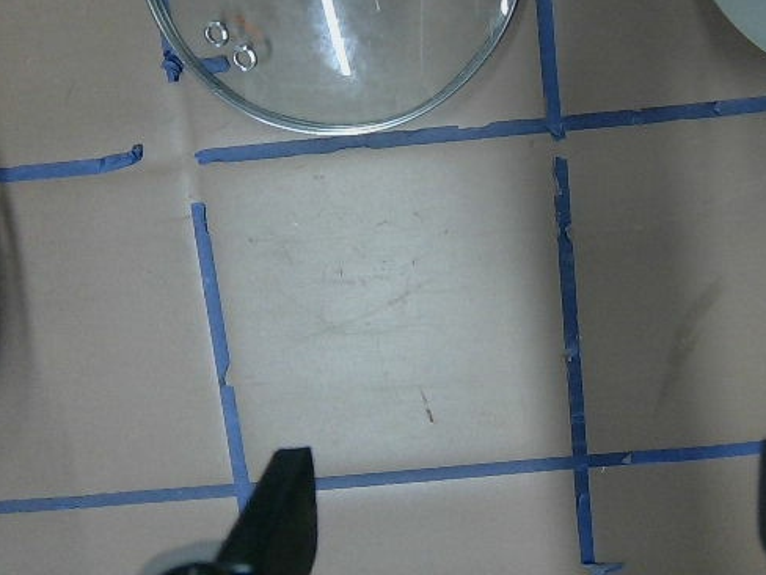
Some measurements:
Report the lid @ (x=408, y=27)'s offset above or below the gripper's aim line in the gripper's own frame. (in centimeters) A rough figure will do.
The up/down offset of the lid @ (x=408, y=27) from the tool axis, in the gripper's own frame, is 13 cm up.

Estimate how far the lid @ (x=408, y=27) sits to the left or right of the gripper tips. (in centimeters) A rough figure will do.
5 cm to the left to line up with the lid @ (x=408, y=27).

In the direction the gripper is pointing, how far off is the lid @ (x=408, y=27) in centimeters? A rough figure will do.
Still 32 cm.

